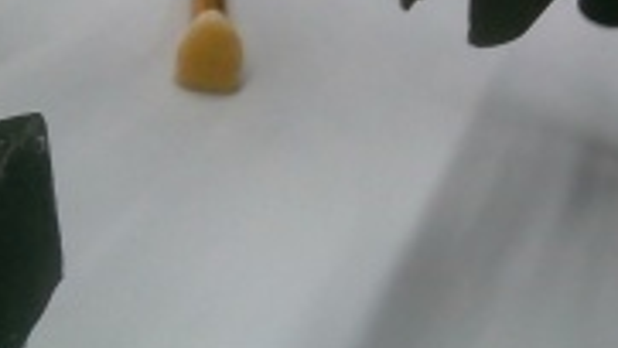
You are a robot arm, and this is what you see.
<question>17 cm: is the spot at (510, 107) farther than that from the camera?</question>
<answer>Yes.</answer>
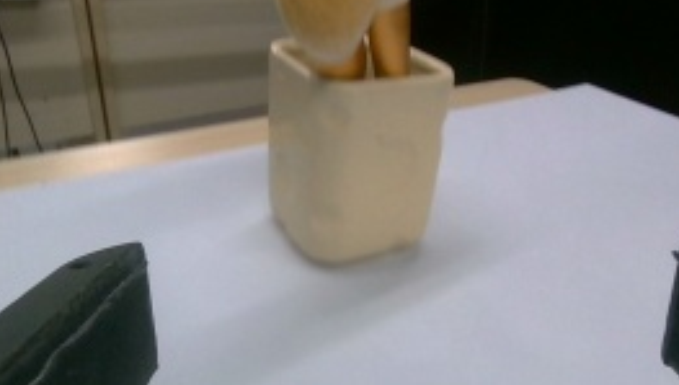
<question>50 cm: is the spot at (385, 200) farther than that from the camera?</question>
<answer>No.</answer>
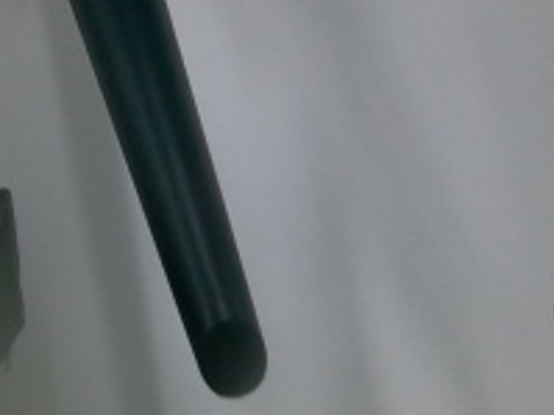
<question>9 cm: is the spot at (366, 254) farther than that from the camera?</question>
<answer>Yes.</answer>
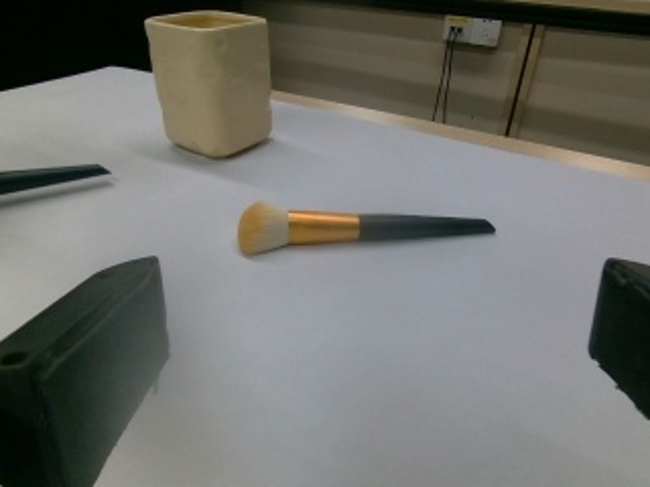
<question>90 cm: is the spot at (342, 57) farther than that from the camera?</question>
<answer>Yes.</answer>
